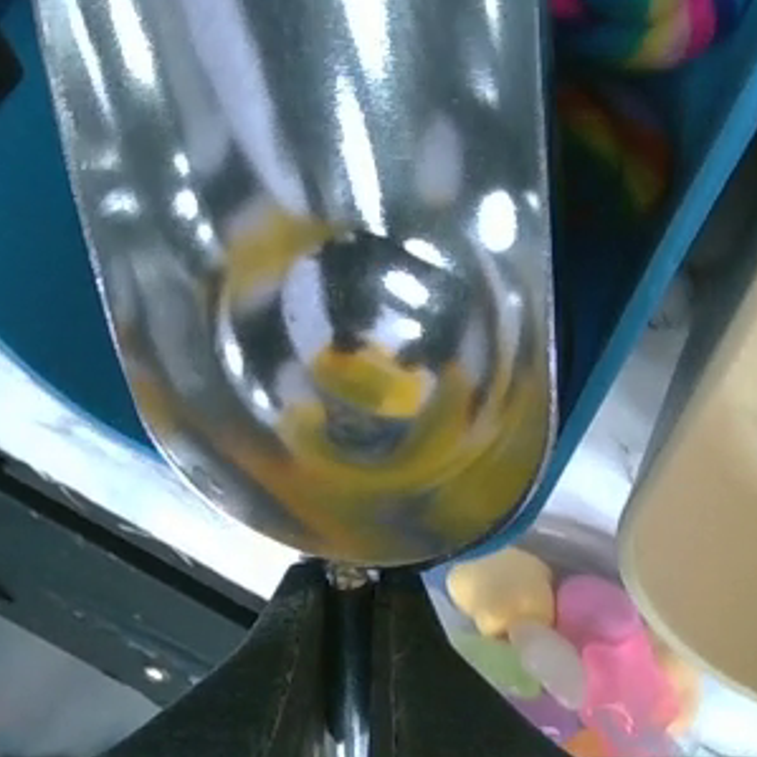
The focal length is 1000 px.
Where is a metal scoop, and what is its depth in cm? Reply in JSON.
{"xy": [297, 31], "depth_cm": 9.4}
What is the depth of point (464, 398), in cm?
11.2
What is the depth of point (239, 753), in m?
0.077
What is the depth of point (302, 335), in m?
0.114
